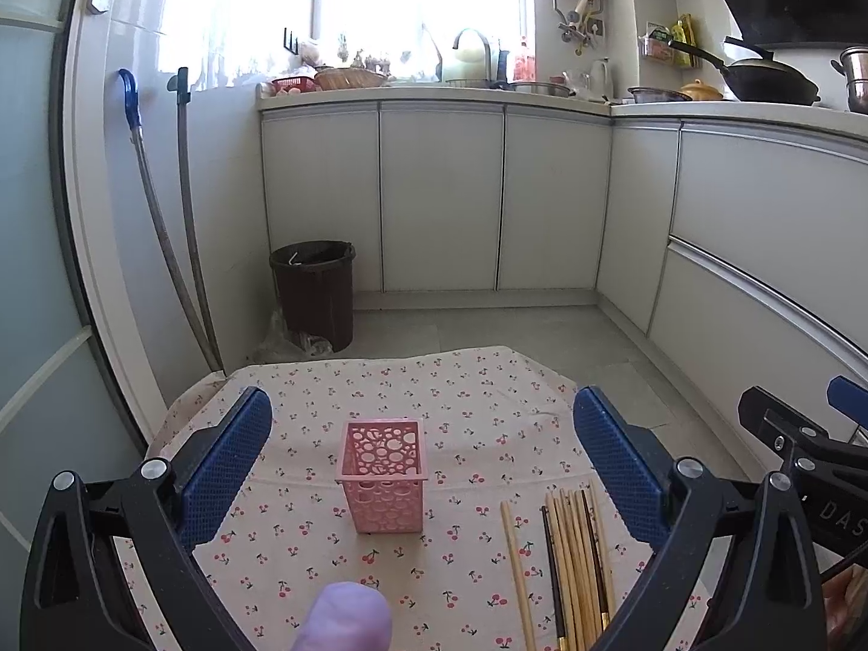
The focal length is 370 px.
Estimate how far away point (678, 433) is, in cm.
72.0
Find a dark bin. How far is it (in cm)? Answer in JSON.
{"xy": [315, 283], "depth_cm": 99.0}
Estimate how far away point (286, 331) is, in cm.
103.8
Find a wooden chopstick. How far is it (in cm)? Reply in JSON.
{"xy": [506, 507], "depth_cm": 33.9}
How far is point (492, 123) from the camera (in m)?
1.109
